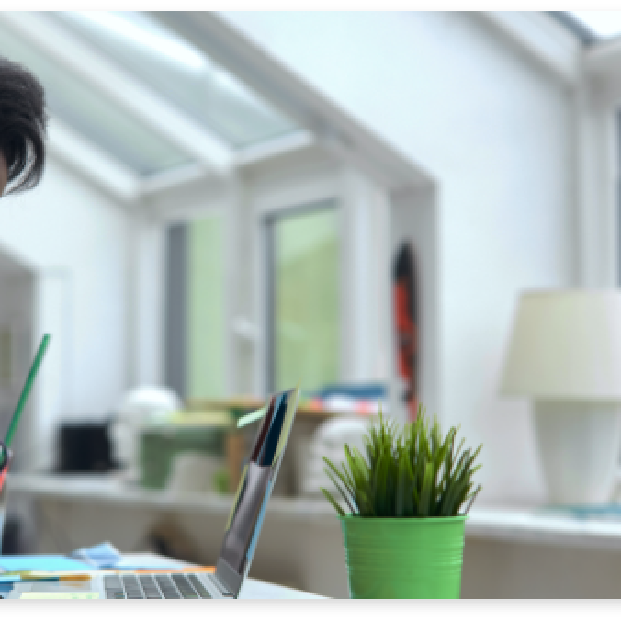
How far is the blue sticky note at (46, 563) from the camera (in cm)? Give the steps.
Edges: (0, 566), (91, 565)
Physical size ≈ 10.2 cm
Apparent size = √((91 − 0)² + (566 − 565)²) = 91 px
Focal length ≈ 1120 px
Depth = focal length × physical size / apparent size = 1120 × 10.2 / 91 = 125.5 cm
